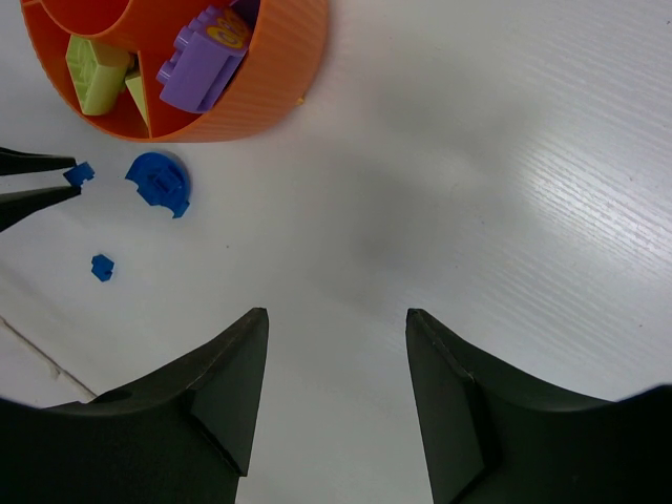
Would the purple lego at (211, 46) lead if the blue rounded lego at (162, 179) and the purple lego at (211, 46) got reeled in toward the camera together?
yes
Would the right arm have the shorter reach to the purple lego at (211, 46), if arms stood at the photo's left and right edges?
no
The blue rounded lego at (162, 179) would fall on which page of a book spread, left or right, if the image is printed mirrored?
right
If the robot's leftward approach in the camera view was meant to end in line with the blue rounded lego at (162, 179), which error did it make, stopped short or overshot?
stopped short
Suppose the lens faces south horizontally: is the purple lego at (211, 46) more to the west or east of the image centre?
east
